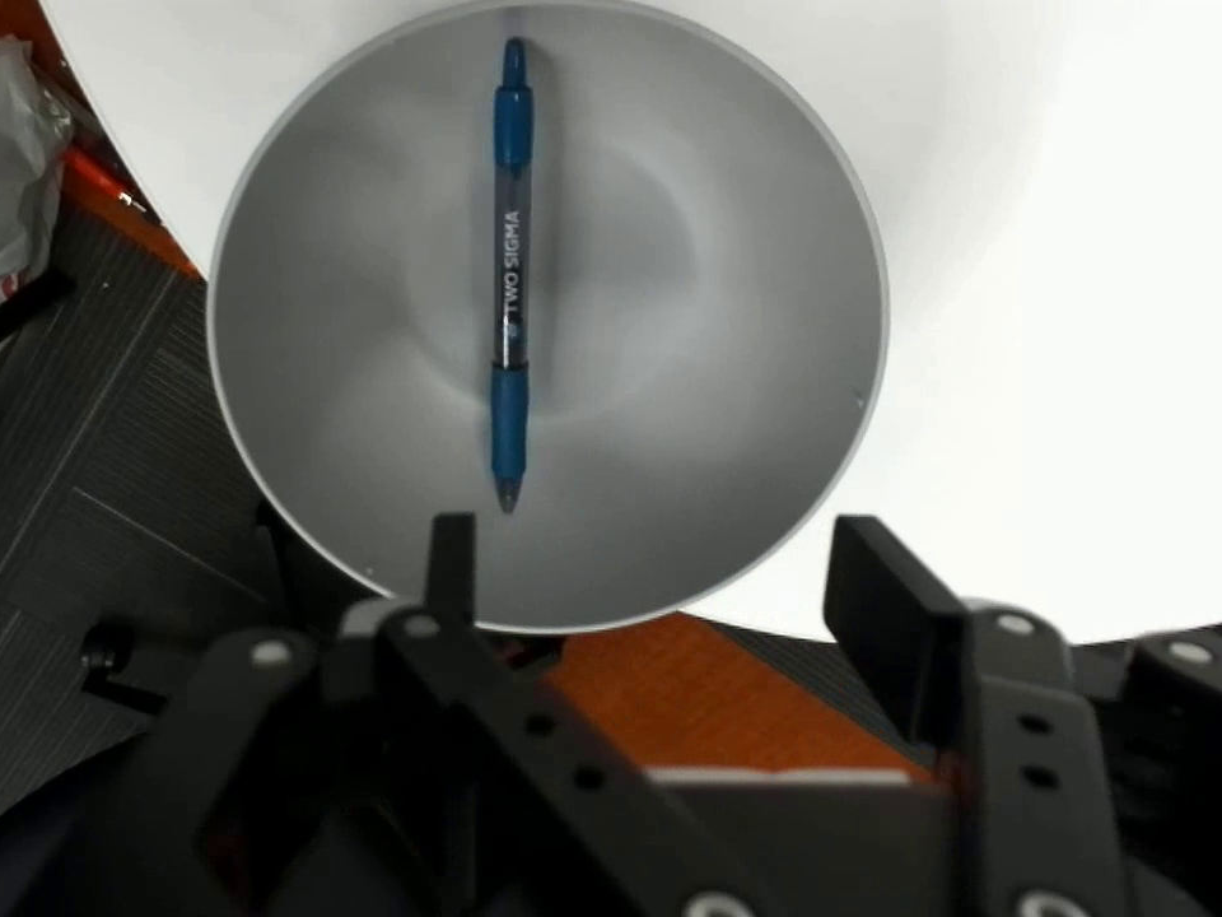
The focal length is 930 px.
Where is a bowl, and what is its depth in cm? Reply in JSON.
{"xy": [784, 317], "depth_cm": 26.2}
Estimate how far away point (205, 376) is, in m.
1.181
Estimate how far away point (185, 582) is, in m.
1.350
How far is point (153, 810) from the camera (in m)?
0.089
